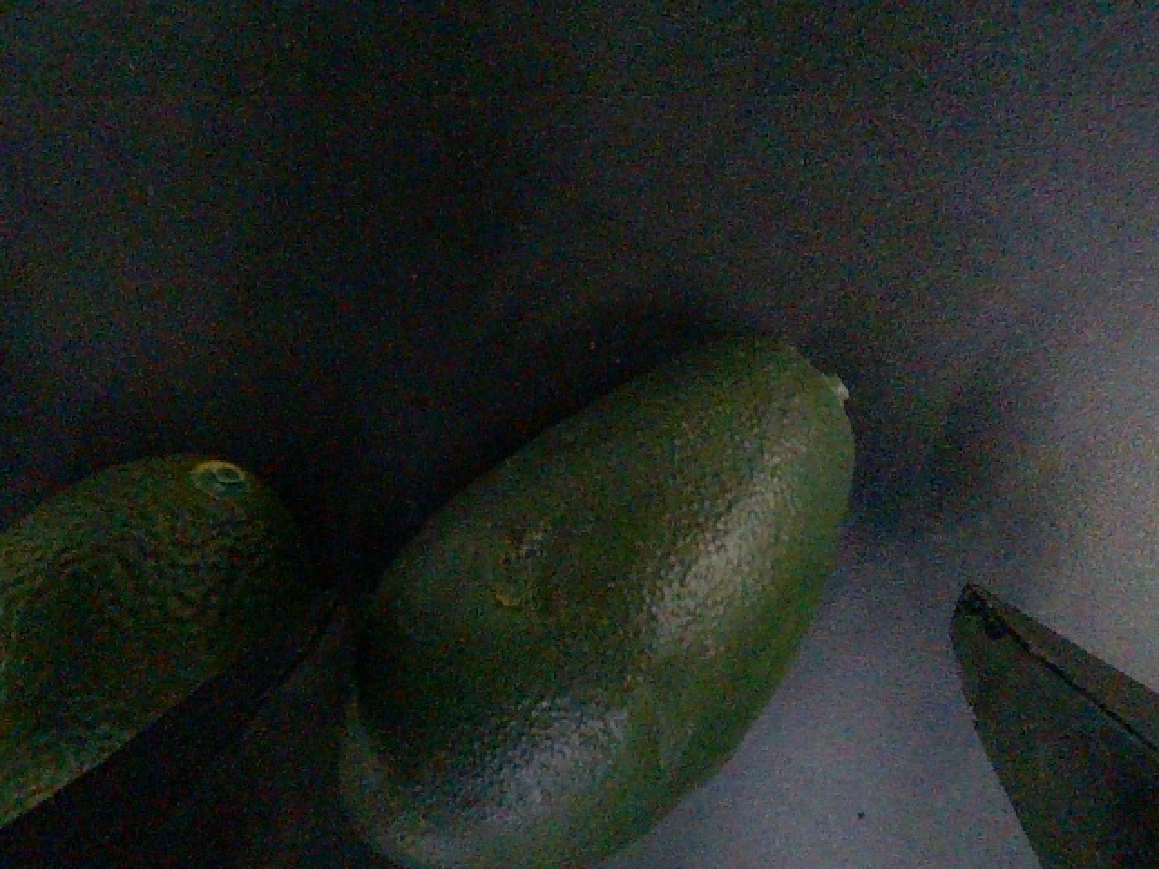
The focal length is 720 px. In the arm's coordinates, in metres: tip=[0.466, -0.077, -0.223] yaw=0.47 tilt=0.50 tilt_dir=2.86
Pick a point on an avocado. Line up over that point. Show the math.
Avocado: at (600, 634)
Where the gripper would land: (637, 604)
Error right in the image: about 0.000 m
Error up in the image: about 0.003 m
Image right, in the arm's axes = (cos(yaw), sin(yaw)) = (cos(0.47), sin(0.47)) = (0.892, 0.453)
Image up, in the arm's axes = (-sin(yaw), cos(yaw)) = (-0.453, 0.892)
Move = error right * image right + error up * image up = 0.000 * (0.892, 0.453) + 0.003 * (-0.453, 0.892) = (-0.001, 0.003) m
Target = tip + move = (0.466, -0.077) + (-0.001, 0.003) = (0.465, -0.074) m
Length of the move = sqrt((-0.001)^2 + 0.003^2) = 0.003 m
Lined up already (within 0.02 m)? 0.003 < 0.02, so yes
